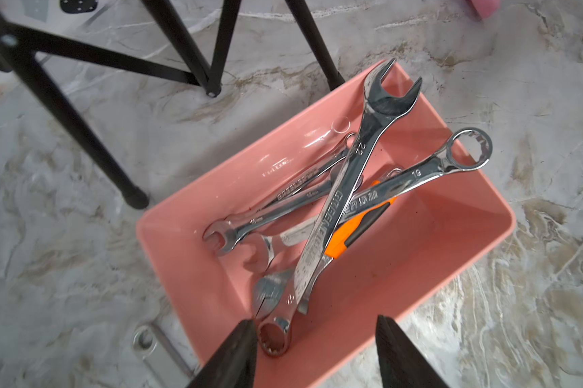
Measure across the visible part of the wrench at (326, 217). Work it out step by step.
True size: about 23.0 cm
Edges: (262, 347), (388, 93)
Apparent size = sqrt((388 - 262)^2 + (347 - 93)^2) = 284 px
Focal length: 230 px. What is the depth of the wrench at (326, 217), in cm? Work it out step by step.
Distance from the camera = focal length * true size / apparent size = 230 * 23.0 / 284 = 18.6 cm
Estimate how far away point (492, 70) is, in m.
0.28
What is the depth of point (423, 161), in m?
0.18
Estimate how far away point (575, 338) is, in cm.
22.6
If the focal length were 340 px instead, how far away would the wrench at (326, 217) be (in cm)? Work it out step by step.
Distance from the camera = focal length * true size / apparent size = 340 * 23.0 / 284 = 27.5 cm
